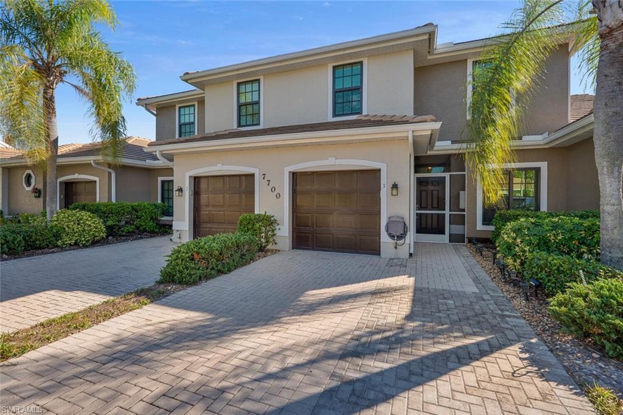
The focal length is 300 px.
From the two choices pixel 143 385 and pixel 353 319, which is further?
pixel 353 319

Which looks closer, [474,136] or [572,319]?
[572,319]

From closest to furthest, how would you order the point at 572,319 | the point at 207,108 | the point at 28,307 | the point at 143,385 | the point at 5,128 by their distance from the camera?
the point at 143,385, the point at 572,319, the point at 28,307, the point at 5,128, the point at 207,108

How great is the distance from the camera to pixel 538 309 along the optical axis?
4.47m

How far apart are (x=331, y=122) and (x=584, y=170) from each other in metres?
7.36

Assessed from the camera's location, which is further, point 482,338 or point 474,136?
point 474,136

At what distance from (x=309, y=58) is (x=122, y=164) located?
9.46 meters

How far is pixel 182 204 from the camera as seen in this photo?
1063cm

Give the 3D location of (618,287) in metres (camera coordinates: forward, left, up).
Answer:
(3.37, -3.46, -0.90)

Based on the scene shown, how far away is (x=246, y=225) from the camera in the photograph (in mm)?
8703

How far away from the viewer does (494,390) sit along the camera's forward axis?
2660mm

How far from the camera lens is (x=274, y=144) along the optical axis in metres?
8.83

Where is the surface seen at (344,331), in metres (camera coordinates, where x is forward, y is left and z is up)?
(3.81, -0.42, -1.57)

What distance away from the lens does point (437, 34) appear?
8969mm

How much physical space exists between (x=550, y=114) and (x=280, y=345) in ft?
37.1

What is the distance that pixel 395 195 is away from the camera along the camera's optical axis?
26.0 feet

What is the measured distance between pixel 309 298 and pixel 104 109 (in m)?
9.51

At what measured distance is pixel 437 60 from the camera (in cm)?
1038

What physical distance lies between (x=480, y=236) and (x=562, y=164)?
3.30m

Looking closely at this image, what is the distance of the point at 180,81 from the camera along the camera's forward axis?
39.3 ft

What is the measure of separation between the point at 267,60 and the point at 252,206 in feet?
16.4

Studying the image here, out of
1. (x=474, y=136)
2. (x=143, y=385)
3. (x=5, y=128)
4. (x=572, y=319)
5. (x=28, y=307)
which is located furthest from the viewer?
(x=5, y=128)

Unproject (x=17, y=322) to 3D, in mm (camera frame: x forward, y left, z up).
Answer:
(4121, 4058, -1578)
